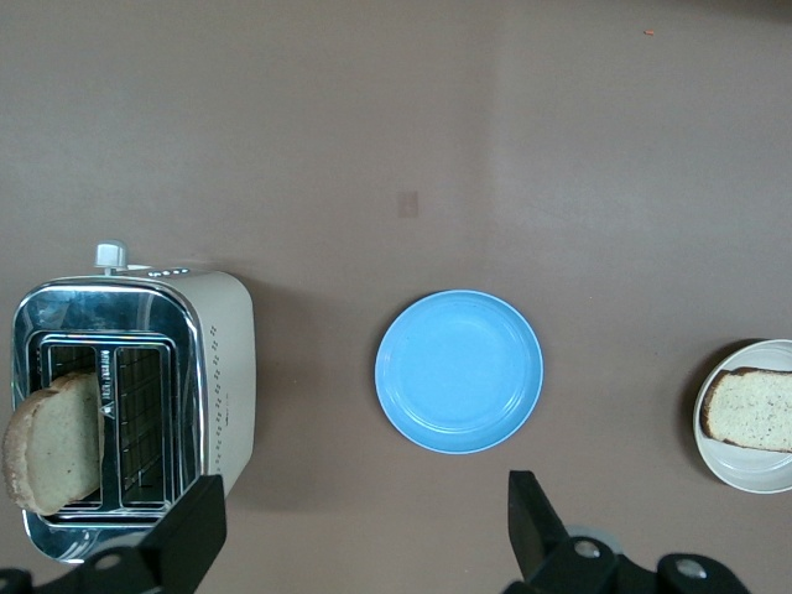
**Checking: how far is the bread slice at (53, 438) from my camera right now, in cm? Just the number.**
37.0

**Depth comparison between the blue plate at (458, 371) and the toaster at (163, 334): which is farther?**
blue plate

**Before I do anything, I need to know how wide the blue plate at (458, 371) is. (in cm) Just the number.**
19.8

